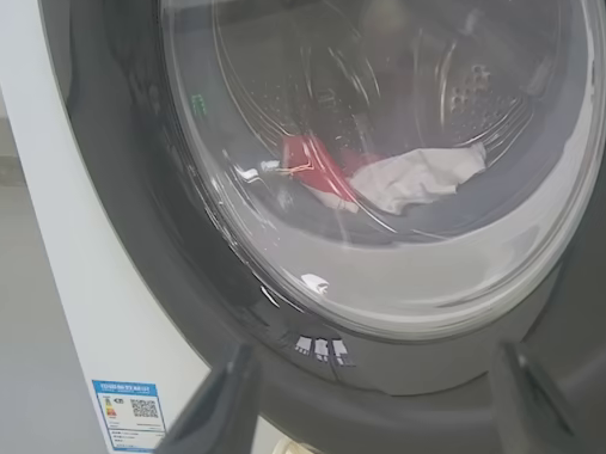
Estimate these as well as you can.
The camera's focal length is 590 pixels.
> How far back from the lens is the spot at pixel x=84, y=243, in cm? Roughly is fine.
53
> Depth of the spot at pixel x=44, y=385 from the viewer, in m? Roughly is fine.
0.80
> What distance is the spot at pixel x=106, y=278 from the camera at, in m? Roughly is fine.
0.55
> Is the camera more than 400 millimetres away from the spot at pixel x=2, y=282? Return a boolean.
True
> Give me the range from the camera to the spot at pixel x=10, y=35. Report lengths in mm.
459
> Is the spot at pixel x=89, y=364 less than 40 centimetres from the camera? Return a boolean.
False
